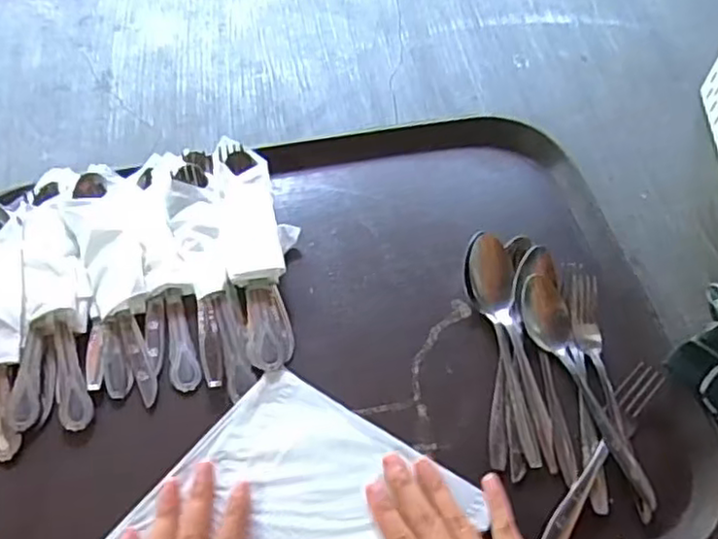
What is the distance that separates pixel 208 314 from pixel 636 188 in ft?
1.233

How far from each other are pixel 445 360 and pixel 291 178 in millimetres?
200

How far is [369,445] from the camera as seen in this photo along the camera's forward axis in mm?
435

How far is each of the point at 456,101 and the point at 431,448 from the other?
1.061 feet

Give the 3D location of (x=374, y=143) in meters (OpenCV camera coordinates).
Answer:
(0.014, -0.111, 0.587)

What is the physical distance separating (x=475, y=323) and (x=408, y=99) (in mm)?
237

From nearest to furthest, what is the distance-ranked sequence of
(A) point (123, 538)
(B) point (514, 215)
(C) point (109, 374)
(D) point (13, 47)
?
(A) point (123, 538) < (C) point (109, 374) < (B) point (514, 215) < (D) point (13, 47)

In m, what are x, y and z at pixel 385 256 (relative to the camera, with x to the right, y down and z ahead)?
(0.020, -0.010, 0.516)

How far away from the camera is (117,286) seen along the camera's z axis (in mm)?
474

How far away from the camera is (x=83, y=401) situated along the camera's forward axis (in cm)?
43.9

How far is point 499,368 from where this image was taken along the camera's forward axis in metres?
0.469

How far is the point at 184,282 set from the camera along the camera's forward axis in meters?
0.476

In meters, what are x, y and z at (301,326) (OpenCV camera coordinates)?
(-0.041, 0.041, 0.478)

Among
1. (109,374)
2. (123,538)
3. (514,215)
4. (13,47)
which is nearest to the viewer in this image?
(123,538)

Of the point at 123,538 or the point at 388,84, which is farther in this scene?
the point at 388,84

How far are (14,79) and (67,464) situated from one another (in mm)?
361

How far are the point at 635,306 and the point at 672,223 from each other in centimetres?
10.7

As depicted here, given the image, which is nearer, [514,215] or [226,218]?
[226,218]

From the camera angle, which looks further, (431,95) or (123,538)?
(431,95)

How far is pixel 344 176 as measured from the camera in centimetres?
55.5

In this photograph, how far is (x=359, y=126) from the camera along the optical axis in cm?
59.6

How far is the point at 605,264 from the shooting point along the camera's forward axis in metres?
0.518

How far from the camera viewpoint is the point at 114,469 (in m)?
0.429
